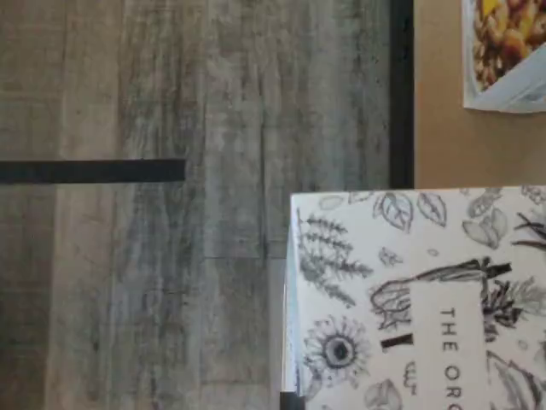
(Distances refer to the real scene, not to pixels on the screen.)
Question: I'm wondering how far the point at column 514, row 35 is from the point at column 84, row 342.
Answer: Just about 36.3 cm.

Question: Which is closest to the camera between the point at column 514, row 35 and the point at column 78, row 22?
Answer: The point at column 514, row 35 is the nearer one.

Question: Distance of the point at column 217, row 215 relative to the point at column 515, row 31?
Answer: Just about 24.6 cm.

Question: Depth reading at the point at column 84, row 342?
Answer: Looks like 40.4 cm.

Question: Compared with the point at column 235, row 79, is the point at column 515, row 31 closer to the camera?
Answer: yes

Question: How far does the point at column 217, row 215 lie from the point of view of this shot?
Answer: It's 41.7 cm away.

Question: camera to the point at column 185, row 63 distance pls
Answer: Roughly 43.1 cm.

